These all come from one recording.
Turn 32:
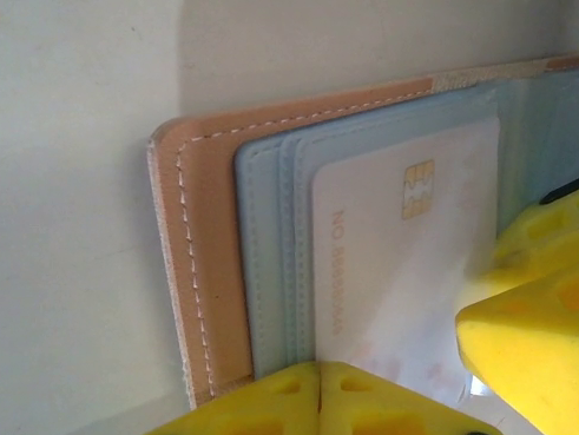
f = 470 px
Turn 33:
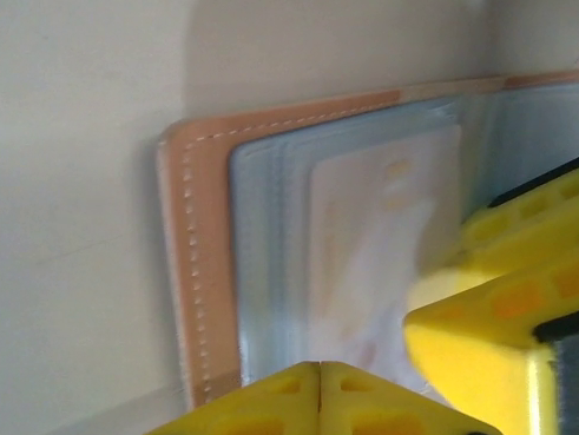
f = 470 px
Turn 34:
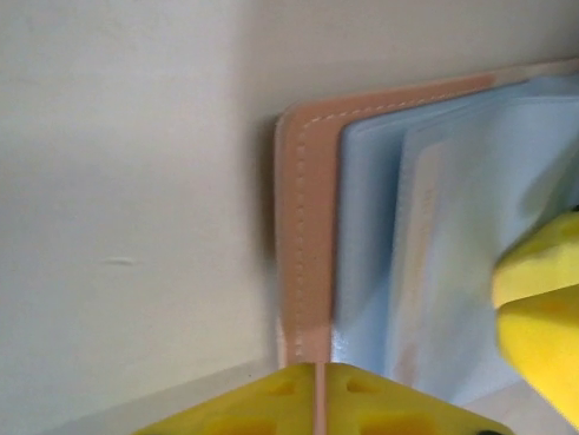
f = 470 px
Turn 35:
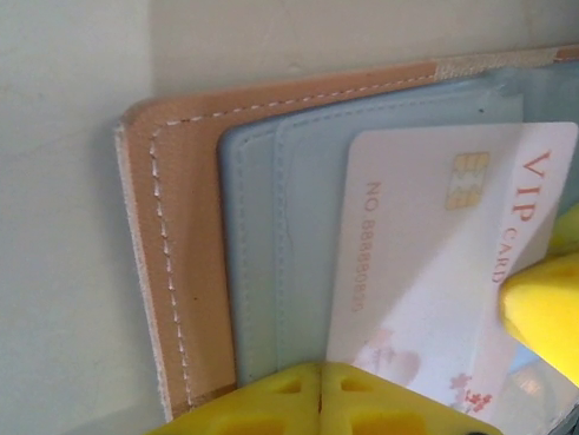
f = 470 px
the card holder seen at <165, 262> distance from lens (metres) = 0.07
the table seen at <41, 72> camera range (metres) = 0.05
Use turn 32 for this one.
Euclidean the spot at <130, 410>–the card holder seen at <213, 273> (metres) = 0.03
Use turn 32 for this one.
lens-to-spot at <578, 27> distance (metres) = 0.12
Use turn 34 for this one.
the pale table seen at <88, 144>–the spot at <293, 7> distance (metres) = 0.04
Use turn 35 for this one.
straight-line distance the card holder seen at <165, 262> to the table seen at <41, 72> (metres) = 0.03
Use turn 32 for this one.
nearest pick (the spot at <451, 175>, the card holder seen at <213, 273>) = card holder seen at <213, 273>
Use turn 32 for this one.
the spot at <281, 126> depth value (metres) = 0.08
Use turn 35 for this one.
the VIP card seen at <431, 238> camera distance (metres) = 0.09
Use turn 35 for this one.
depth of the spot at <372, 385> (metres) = 0.08
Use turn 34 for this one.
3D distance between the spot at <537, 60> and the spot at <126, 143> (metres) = 0.11
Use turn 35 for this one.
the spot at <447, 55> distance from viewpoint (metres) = 0.09
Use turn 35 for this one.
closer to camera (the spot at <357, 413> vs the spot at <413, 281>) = spot at <357, 413>
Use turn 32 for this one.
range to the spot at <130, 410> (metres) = 0.08
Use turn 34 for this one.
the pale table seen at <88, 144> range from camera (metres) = 0.07
